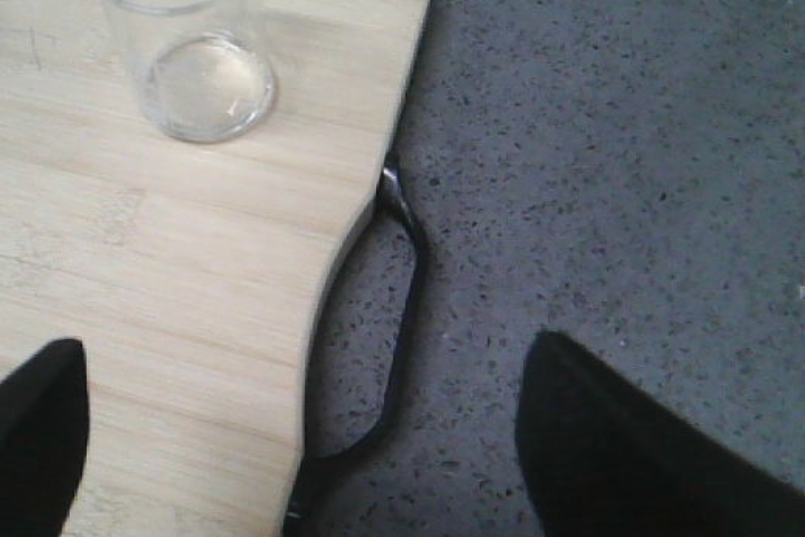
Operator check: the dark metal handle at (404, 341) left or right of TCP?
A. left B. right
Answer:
B
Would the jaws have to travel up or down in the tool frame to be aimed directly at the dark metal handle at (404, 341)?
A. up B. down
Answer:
B
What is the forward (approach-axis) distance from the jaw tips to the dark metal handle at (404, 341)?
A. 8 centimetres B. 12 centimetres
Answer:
A
